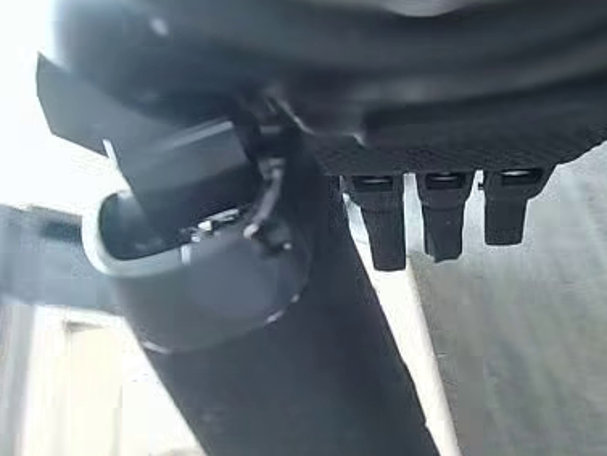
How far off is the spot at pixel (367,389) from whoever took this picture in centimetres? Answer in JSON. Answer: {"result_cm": 7.8}
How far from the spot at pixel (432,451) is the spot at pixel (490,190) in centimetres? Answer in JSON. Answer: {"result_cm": 6.9}
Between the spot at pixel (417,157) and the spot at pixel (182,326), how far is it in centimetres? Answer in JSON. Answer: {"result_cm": 4.3}
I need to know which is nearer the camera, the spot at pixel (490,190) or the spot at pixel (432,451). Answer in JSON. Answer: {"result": "spot at pixel (432,451)"}
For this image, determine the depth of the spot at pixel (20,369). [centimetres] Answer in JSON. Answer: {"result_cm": 47.2}
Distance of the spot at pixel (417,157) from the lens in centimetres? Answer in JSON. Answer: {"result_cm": 7.8}
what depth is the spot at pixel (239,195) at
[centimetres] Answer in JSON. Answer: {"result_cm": 6.8}
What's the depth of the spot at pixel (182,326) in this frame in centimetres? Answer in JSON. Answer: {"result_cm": 6.7}
